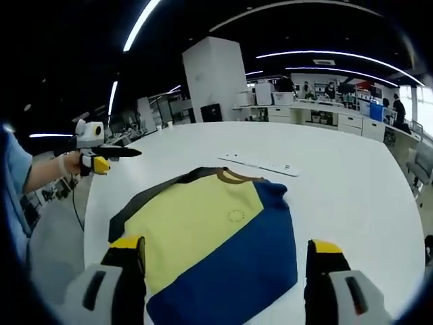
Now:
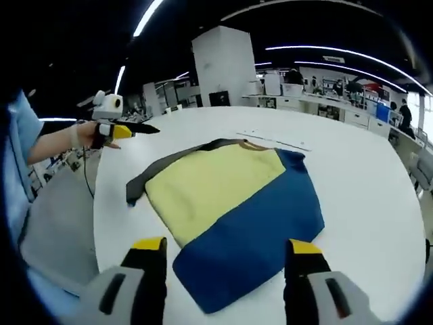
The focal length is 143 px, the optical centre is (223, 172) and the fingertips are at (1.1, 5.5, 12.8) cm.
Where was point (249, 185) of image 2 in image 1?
[221, 229]
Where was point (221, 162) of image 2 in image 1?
[196, 199]
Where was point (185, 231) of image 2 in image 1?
[154, 279]
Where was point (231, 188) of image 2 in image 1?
[202, 234]
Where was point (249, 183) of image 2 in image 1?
[221, 227]
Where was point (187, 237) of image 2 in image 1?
[155, 286]
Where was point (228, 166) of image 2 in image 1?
[202, 205]
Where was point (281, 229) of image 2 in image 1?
[253, 285]
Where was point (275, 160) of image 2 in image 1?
[253, 195]
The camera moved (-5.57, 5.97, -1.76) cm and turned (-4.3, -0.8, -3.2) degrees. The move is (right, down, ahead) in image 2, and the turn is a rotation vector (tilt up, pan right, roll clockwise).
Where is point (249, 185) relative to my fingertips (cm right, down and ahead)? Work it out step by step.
Same point in image 1: (221, 229)
Lens distortion: too large to triangulate
Estimated depth ~ 26.8 cm
Right of the camera = (x - centre x) * depth / focal length = (249 - 223) * 26.8 / 143 = 4.9 cm
Down from the camera = (y - centre y) * depth / focal length = (185 - 172) * 26.8 / 143 = 2.4 cm
From the fingertips = (right, down, depth) - fingertips = (4.9, 2.4, 26.8) - (1.1, 5.5, 12.8) = (3.8, -3.1, 14.0) cm
Would closing now pinch that exact spot? no
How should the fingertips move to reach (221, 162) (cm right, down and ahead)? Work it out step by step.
Same point in image 1: (196, 199)
Lens distortion: small
Without the rotation = (196, 199) rotated by (4.3, 0.8, 3.2) degrees = (197, 187)
Shift in y = 187 - 162 = 25 px
Pixels from centre = 187 - 172 = 15 px
Depth = (focal length * move down - pixels from centre * move ahead) / shift = (143 * 5.97 - 15 * (-1.76)) / 25 = (853.71 - (-26.4)) / 25 = 880.11 / 25 = 35.2 cm
Right of the camera = (x - centre x) * depth / focal length = (221 - 223) * 35.2 / 143 = -0.5 cm
Down from the camera = (y - centre y) * depth / focal length = (162 - 172) * 35.2 / 143 = -2.5 cm
From the fingertips = (right, down, depth) - fingertips = (-0.5, -2.5, 35.2) - (1.1, 5.5, 12.8) = (-1.6, -8.0, 22.4) cm
Would closing now pinch that exact spot? no
